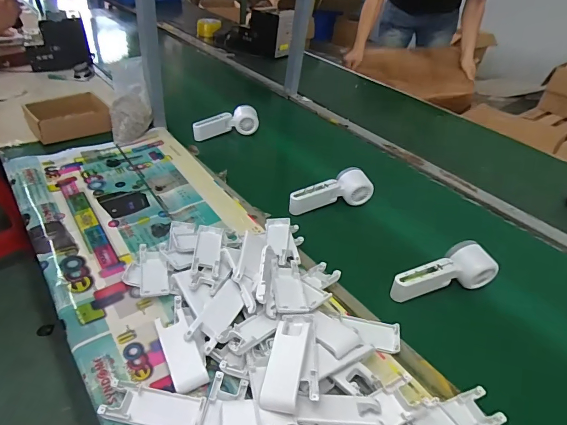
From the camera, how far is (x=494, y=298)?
2.120 ft

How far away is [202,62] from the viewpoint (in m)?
1.320

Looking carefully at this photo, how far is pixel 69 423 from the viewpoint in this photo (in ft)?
3.355

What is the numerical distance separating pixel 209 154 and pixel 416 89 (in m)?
1.267

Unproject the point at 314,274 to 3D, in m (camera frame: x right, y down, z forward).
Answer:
(0.044, 0.091, 0.563)

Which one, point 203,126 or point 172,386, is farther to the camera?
point 203,126

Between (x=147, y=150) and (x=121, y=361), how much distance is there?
20.27 inches

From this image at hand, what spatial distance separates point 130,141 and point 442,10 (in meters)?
1.794

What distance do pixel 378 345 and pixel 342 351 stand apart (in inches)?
2.80

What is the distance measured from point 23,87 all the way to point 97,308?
87.4 cm

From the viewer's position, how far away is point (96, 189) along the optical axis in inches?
26.92

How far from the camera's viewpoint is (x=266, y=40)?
134.0cm

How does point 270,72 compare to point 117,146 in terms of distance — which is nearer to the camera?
point 117,146

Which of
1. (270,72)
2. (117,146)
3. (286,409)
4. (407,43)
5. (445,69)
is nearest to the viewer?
(286,409)

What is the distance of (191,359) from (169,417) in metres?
0.064

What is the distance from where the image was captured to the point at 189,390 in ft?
1.355

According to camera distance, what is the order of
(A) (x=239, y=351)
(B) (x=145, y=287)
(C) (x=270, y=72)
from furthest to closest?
(C) (x=270, y=72)
(B) (x=145, y=287)
(A) (x=239, y=351)

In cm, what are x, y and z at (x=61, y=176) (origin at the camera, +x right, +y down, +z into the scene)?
(-43.8, -7.0, 70.3)

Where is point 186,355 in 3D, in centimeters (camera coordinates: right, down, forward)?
(-11.5, 16.9, 43.4)

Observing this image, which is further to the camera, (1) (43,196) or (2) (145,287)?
(1) (43,196)

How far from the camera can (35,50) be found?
3.543 feet

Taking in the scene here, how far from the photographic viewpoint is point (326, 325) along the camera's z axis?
1.534ft

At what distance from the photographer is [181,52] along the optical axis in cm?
136.6
